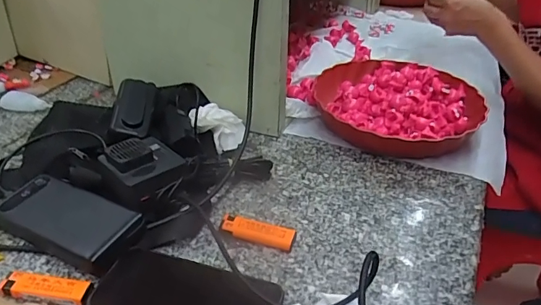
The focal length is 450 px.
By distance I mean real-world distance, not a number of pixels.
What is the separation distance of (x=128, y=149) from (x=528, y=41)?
0.699m

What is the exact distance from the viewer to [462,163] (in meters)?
0.604

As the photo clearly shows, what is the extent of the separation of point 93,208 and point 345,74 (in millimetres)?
470

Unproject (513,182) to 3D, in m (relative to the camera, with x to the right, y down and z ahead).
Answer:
(0.420, 0.051, 0.774)

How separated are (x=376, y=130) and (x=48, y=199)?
42.0 cm

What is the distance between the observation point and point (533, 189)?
0.772 m

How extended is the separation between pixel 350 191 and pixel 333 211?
0.045 metres

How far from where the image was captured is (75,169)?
1.637 feet

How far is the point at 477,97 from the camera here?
0.679m

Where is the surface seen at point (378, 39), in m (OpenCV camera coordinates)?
(0.246, -0.256, 1.018)

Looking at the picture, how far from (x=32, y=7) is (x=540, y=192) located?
93.1 cm

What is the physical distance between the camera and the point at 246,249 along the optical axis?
0.468 meters

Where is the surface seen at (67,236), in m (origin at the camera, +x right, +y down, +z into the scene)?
(-0.199, 0.082, 0.437)

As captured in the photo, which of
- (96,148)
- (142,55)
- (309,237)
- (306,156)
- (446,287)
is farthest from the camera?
(142,55)

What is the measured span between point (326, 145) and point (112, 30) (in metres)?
0.366

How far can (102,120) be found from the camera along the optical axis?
0.585 m

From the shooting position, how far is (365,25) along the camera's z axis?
1076 mm

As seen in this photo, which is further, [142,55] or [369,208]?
[142,55]

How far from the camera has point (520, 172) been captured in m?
0.770

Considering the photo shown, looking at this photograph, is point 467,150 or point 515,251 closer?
point 467,150

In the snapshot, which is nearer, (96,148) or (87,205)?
(87,205)

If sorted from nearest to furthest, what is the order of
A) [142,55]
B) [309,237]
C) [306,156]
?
[309,237], [306,156], [142,55]

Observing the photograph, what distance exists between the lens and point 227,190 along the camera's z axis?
546 millimetres
